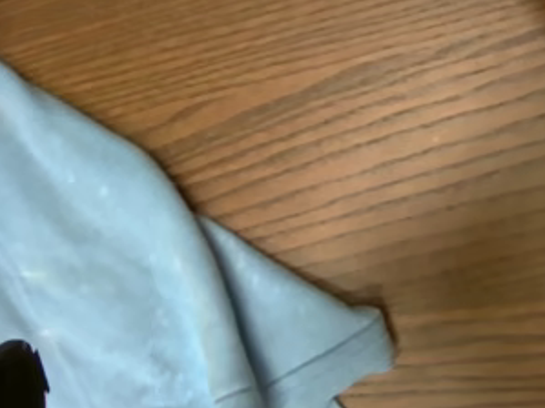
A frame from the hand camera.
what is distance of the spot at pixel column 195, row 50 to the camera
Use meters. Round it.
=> 0.30
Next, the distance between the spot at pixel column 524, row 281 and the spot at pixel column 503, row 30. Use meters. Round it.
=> 0.11
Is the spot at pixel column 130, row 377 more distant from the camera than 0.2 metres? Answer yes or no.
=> yes
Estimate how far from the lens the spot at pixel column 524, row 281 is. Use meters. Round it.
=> 0.26
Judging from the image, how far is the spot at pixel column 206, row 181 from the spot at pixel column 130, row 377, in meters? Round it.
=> 0.11
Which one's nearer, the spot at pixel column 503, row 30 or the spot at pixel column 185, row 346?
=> spot at pixel column 503, row 30
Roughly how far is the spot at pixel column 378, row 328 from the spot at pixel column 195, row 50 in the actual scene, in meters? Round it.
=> 0.16
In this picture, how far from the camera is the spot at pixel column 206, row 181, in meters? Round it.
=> 0.30
